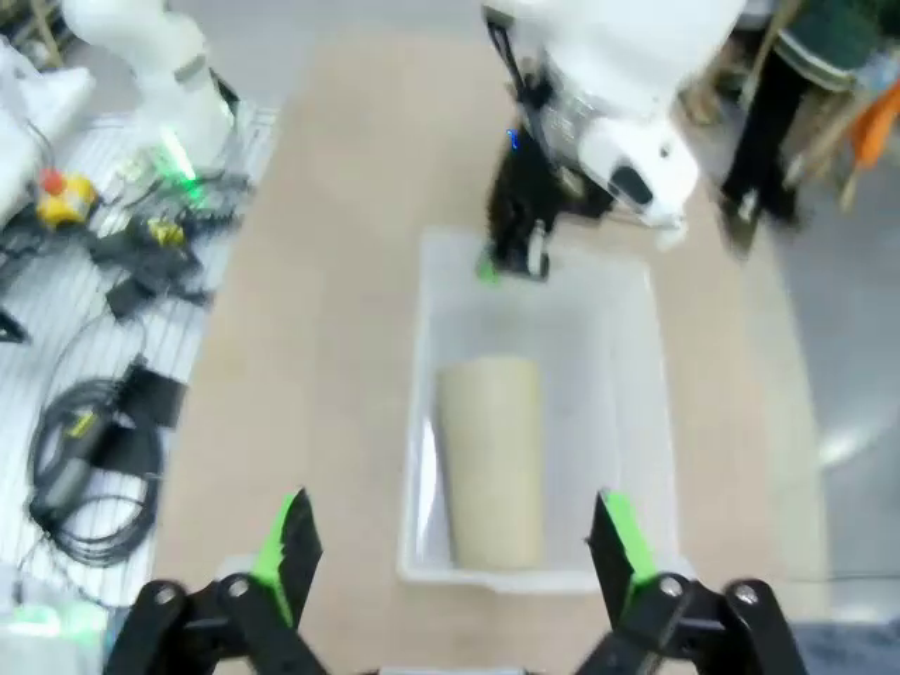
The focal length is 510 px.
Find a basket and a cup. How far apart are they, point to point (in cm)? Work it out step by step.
Basket: pixel (422, 422), depth ≈ 44.7 cm
Cup: pixel (491, 452), depth ≈ 36.4 cm
Offset across the image ≈ 5.5 cm
Depth offset = 44.7 - 36.4 = 8.3 cm
Total distance = sqrt(offset across the image^2 + depth offset^2) = sqrt(5.5^2 + 8.3^2) = 10.0 cm
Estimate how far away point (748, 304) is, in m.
1.663
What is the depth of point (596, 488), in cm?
43.7
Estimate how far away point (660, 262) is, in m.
0.557
